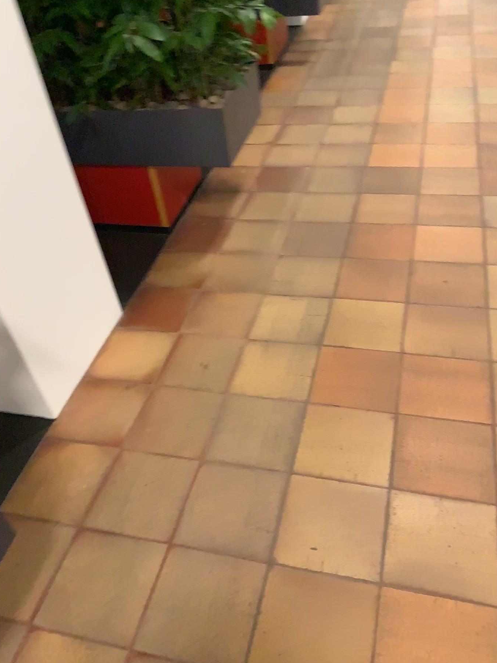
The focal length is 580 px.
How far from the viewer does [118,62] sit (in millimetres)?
1851

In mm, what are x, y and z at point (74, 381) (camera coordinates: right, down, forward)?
(-553, 159, 1862)

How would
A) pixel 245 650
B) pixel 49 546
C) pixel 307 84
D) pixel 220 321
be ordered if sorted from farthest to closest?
1. pixel 307 84
2. pixel 220 321
3. pixel 49 546
4. pixel 245 650

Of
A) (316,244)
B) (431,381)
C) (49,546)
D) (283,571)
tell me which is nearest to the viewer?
(283,571)

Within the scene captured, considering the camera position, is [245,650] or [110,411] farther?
[110,411]

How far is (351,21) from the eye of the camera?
4.65 meters

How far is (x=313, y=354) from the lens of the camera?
6.12 ft

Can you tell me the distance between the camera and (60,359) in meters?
1.76

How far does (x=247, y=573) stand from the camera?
4.43 ft

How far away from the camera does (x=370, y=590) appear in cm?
128

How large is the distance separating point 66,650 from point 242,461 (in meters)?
0.60

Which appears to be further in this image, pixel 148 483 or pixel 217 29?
pixel 217 29

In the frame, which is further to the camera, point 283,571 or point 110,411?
point 110,411

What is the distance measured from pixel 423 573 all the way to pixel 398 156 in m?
2.09

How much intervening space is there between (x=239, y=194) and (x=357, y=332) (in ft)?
3.52

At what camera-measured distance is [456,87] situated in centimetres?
339

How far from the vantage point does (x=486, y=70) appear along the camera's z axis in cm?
353

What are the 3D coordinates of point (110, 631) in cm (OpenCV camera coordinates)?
(-30, 66, 129)

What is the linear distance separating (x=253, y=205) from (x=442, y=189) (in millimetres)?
830

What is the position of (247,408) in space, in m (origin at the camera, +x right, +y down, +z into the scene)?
(0.00, 0.23, 1.73)

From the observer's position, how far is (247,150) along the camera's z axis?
9.98 ft

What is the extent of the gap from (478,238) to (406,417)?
96 centimetres

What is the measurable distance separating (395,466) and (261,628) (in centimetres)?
53
